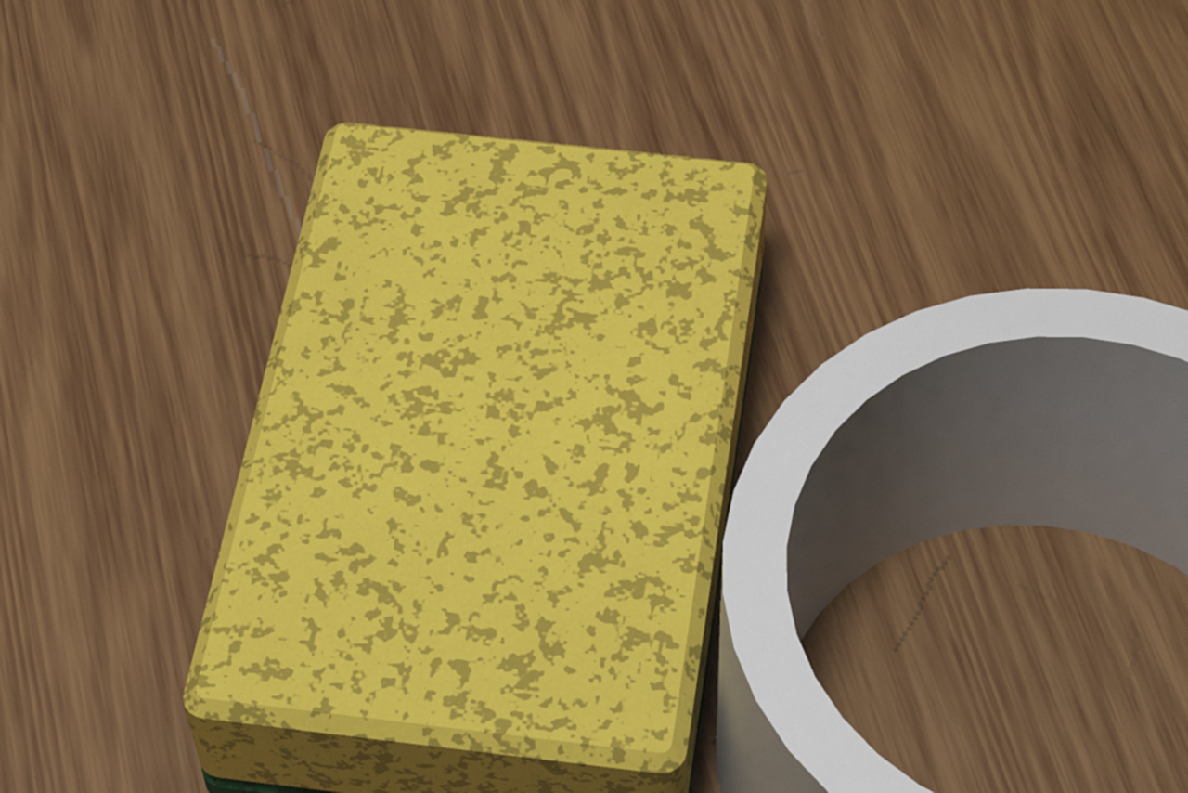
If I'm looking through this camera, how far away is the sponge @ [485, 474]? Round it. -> roughly 16 inches
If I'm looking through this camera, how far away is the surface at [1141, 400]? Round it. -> roughly 16 inches
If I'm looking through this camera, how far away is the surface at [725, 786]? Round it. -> roughly 16 inches
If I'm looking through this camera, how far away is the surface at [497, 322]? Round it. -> roughly 17 inches
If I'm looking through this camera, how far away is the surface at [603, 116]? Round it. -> roughly 19 inches
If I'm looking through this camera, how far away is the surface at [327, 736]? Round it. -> roughly 16 inches
